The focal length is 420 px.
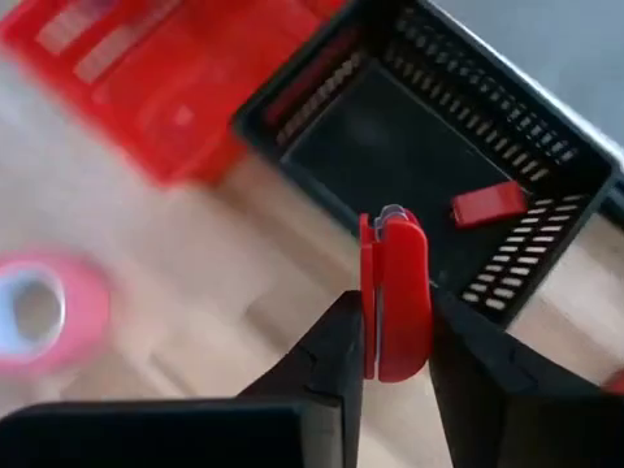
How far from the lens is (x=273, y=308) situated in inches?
9.34

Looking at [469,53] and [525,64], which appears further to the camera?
[525,64]

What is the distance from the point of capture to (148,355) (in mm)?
237

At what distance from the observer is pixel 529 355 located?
0.065 m

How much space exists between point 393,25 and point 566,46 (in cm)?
126.6

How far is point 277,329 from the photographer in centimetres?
23.5

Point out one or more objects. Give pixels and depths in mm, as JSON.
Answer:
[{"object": "small red stapler", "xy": [393, 293], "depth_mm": 97}, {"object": "black basket", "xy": [456, 155], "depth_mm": 240}]

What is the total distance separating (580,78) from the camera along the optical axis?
3.755ft

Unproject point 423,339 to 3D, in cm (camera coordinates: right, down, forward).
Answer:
(2.6, 2.5, 9.6)

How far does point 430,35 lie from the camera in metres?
0.208

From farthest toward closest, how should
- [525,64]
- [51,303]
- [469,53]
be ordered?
1. [525,64]
2. [51,303]
3. [469,53]

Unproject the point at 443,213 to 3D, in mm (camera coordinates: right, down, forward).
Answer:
(77, -12, 235)

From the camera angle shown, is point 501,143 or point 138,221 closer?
point 501,143

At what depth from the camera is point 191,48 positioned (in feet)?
0.860

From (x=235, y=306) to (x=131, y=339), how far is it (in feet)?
0.191

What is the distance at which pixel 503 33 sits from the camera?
1177 millimetres

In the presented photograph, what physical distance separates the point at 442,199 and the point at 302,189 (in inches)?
3.62

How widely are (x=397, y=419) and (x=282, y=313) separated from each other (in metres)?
0.086
